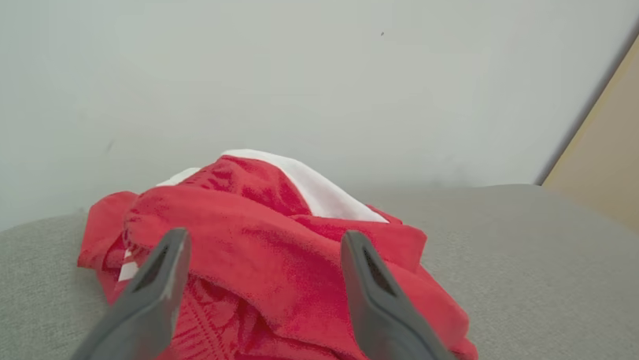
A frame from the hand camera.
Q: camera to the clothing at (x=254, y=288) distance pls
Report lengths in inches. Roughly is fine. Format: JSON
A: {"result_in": 6}
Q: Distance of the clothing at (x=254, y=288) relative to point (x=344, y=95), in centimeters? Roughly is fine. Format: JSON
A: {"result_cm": 48}
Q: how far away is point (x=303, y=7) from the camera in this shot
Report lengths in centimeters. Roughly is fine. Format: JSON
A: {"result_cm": 48}
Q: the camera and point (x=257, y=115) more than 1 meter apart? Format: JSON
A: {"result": false}
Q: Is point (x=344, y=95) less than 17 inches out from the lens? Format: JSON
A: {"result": false}
